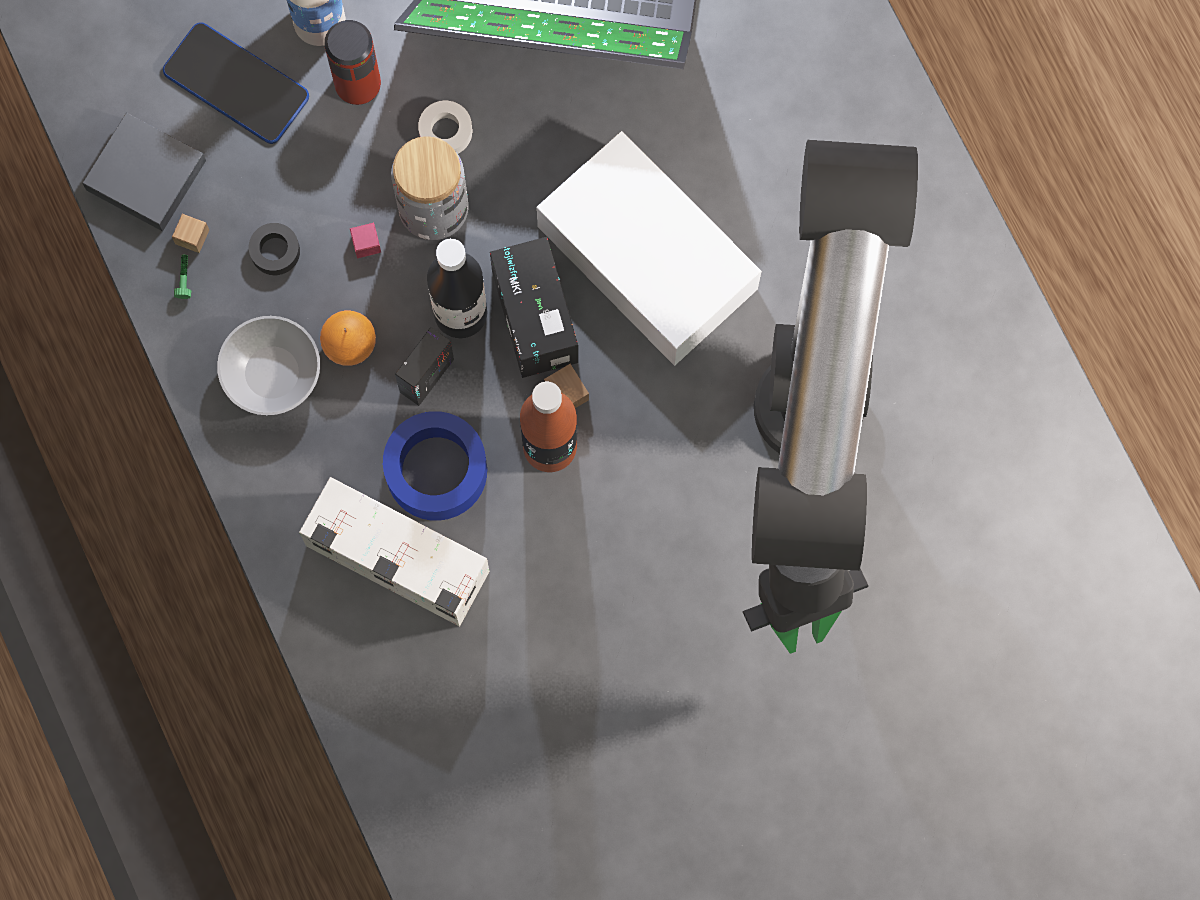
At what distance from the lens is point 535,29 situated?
3075 millimetres

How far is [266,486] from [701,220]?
1.848 feet

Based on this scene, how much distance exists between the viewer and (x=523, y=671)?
9.948 ft

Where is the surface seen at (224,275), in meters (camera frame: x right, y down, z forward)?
(-0.422, -0.196, 3.131)

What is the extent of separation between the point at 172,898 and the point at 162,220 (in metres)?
0.760

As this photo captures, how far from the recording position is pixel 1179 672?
303.5cm

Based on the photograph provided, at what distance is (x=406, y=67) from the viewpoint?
3.187 m

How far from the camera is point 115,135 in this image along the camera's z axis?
123.57 inches

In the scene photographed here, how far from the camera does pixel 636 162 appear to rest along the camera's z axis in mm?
3085

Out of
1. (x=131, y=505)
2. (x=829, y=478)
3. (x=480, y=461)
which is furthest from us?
(x=131, y=505)

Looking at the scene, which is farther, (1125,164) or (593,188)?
(1125,164)

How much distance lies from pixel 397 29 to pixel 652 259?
0.373m

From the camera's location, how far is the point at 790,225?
10.323 ft

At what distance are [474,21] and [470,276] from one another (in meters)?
0.312

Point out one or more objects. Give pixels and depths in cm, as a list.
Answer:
- bottle [548, 428]: 292.1 cm
- bolt [183, 280]: 311.5 cm

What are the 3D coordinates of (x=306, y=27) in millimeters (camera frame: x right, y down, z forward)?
(-331, -477, 3140)

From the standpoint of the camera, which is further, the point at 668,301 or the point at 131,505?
the point at 131,505

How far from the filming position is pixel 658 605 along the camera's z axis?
10.003 ft
